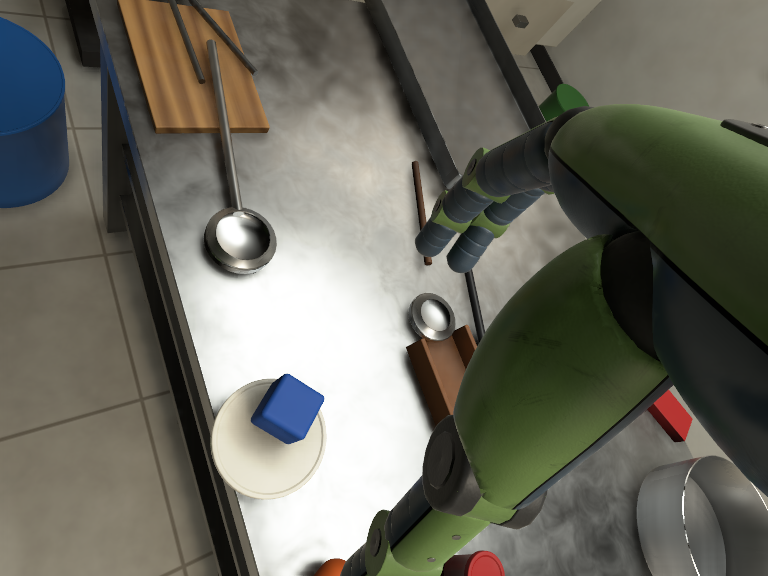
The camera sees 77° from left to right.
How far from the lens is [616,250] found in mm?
77

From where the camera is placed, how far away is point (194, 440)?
3.833 feet

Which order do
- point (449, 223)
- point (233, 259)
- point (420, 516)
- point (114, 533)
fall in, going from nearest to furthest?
point (420, 516) → point (449, 223) → point (233, 259) → point (114, 533)

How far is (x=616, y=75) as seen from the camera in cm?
270.9

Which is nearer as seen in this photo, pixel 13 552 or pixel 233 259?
pixel 233 259

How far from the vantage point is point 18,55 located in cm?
118.4

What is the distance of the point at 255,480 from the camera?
0.57 m

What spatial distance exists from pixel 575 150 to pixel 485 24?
1.35 m

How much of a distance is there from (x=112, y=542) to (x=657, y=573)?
1219 mm

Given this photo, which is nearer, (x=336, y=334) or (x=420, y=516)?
(x=420, y=516)

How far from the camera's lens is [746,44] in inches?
86.99

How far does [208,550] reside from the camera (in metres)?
1.29

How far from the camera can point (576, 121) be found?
10.8cm

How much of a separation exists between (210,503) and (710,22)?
114.54 inches

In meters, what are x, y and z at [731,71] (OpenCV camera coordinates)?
(1.645, -1.025, 2.274)

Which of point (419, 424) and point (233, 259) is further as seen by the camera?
point (419, 424)

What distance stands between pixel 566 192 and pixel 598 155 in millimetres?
10

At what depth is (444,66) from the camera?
1135 millimetres

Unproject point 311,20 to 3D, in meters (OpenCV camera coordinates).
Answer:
(-0.148, -0.548, 0.983)

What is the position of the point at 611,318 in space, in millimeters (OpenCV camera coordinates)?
(35, 5, 74)

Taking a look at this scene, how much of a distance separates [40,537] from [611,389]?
1.48m

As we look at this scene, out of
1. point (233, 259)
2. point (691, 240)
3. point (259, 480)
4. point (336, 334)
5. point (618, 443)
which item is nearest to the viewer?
point (691, 240)

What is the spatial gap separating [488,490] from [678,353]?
0.163 feet
